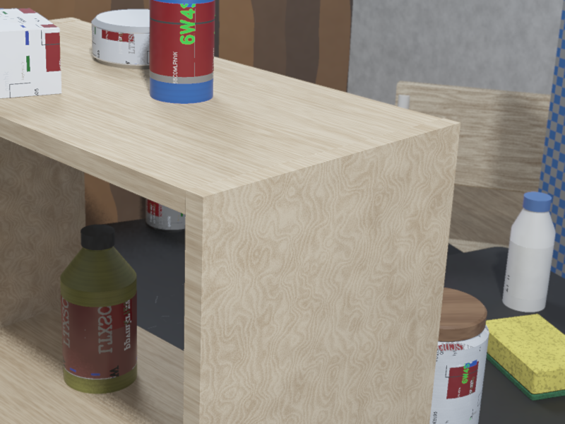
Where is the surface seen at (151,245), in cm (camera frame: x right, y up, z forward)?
(-16.4, -4.2, 136.3)

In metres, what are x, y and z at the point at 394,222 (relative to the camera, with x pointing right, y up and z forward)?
(0.078, -0.007, 0.754)

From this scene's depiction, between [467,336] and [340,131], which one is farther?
[467,336]

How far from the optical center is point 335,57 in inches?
62.82

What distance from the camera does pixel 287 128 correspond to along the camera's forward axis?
0.747 metres

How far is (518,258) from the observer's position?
1209 millimetres

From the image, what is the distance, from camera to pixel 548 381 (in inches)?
40.87

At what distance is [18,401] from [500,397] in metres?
0.452

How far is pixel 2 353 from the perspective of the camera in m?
1.056

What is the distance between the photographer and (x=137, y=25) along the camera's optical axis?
0.886m

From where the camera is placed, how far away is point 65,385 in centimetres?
100.4

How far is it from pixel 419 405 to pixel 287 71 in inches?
31.80

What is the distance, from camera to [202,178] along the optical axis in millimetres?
643

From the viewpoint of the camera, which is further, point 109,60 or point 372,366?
point 109,60

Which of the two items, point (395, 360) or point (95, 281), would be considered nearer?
point (395, 360)

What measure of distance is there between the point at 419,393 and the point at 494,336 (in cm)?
27.8

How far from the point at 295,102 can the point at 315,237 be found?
0.156m
